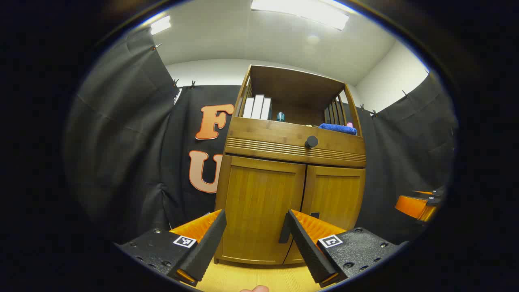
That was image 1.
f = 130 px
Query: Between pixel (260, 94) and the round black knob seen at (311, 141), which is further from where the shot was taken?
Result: Pixel (260, 94), it's more distant.
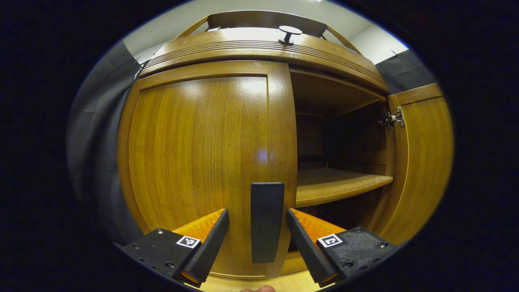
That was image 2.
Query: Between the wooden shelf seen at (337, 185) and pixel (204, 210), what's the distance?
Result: I'd say 22.6 cm.
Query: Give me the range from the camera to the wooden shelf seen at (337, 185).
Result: About 20.3 cm.
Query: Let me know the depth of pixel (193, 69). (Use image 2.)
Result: Around 13.5 cm.
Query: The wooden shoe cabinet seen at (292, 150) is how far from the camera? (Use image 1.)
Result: Somewhere near 41.3 cm.
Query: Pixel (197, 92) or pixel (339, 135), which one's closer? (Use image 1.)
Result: Pixel (339, 135) is nearer.
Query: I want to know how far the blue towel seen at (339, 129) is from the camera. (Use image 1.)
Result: 46.0 cm, roughly.
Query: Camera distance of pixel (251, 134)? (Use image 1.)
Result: Estimated at 43.2 cm.
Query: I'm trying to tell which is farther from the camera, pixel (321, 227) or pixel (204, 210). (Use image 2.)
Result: The more distant is pixel (204, 210).
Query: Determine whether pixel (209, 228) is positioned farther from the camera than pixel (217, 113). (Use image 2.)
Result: no
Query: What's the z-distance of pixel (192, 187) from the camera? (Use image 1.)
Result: It's 80.7 cm away.
